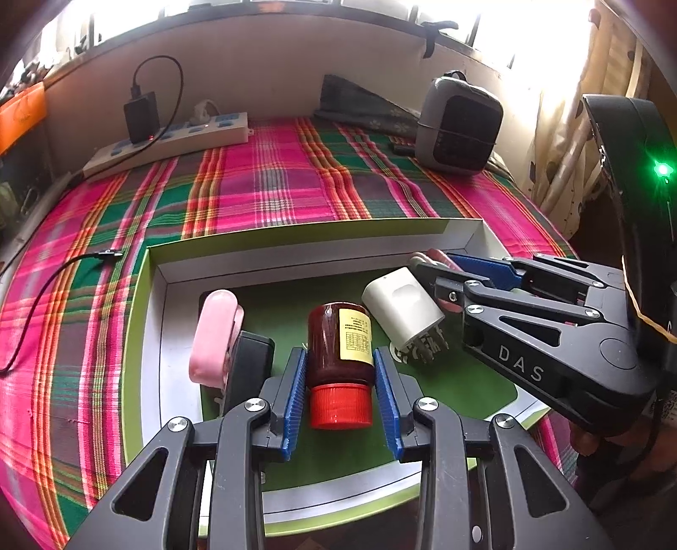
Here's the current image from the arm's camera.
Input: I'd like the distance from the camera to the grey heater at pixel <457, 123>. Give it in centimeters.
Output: I'd estimate 24.8 centimeters.
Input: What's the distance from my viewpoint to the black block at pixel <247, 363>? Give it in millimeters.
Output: Approximately 103 millimeters.
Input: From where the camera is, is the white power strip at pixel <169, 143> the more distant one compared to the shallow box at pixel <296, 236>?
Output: yes
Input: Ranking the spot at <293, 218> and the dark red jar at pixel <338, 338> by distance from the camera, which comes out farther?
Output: That would be the spot at <293, 218>.
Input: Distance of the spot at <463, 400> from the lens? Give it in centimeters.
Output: Depth: 13.1 centimeters.
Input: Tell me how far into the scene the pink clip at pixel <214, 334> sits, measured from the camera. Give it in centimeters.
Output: The pink clip at pixel <214, 334> sits about 11.0 centimeters away.
